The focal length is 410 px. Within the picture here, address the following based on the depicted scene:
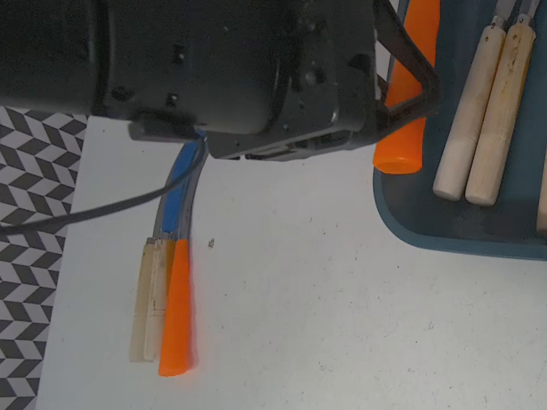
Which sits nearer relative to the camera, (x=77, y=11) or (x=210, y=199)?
(x=77, y=11)

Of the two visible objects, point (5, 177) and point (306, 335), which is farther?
point (5, 177)

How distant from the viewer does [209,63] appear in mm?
166

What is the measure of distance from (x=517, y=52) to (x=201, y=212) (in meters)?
0.357

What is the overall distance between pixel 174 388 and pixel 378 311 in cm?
25.5

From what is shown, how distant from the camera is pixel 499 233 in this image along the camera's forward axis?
0.266 meters

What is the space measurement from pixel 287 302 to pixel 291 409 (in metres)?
0.091

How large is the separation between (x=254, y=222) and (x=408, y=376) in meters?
0.221

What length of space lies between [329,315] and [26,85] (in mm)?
263

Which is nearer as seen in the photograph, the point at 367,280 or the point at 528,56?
the point at 528,56

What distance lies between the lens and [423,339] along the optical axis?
11.51 inches

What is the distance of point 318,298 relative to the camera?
0.371 m

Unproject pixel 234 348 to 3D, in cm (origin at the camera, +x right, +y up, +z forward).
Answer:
(-3.7, -13.3, 42.4)

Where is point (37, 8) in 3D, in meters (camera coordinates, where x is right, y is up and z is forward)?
(-0.058, 0.047, 0.145)

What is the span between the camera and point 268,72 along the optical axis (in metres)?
0.176

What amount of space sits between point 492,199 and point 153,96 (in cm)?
21.7

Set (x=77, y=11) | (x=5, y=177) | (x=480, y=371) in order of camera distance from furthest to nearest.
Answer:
(x=5, y=177) > (x=480, y=371) > (x=77, y=11)

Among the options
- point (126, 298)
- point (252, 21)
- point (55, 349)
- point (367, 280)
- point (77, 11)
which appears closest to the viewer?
point (77, 11)

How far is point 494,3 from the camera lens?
321mm

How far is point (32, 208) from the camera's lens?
27.91 inches

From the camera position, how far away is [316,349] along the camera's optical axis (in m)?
0.358

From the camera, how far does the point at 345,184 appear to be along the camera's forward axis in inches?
15.12

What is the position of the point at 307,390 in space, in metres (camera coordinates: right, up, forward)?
(0.028, -0.151, 0.353)
